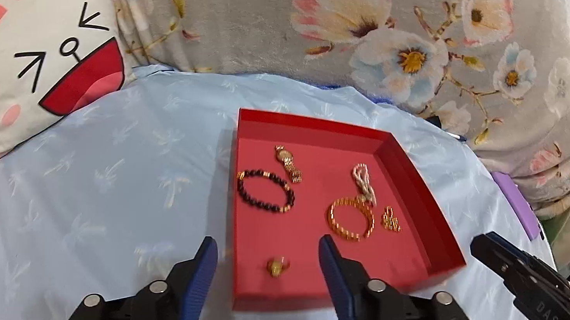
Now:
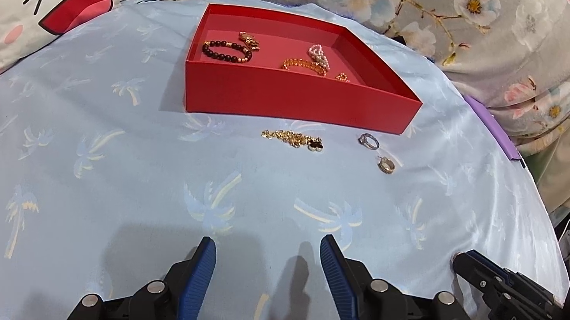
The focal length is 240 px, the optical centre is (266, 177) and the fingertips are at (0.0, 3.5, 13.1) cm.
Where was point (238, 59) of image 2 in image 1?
[280, 209]
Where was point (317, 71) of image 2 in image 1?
[363, 211]
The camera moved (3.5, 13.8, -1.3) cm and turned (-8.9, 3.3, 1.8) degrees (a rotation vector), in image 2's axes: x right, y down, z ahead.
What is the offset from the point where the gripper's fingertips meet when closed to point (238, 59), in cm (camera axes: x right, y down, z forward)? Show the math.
Match in image 1: (280, 209)
Lens distortion: too large to triangulate
Depth ≈ 26.5 cm
Right of the camera ≈ -3.4 cm
Down from the camera ≈ -14.4 cm
Offset = (right, down, depth) − fingertips = (-3.4, -14.4, 26.5) − (0.0, 3.5, 13.1) = (-3.4, -17.9, 13.4) cm
Between the fingers? no
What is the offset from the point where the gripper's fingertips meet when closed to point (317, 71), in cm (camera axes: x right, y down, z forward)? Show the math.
Match in image 1: (363, 211)
Lens distortion: too large to triangulate
Depth ≈ 29.7 cm
Right of the camera ≈ 6.8 cm
Down from the camera ≈ -14.4 cm
Offset = (right, down, depth) − fingertips = (6.8, -14.4, 29.7) − (0.0, 3.5, 13.1) = (6.8, -17.9, 16.6) cm
Between the fingers? no
